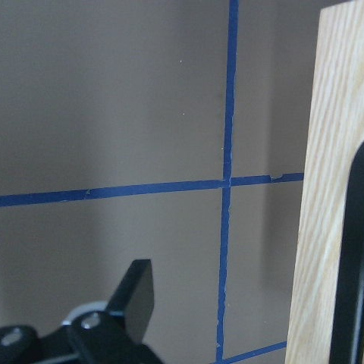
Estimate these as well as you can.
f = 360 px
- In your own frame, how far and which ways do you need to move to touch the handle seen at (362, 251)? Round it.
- 4 cm right, 2 cm up, 2 cm back
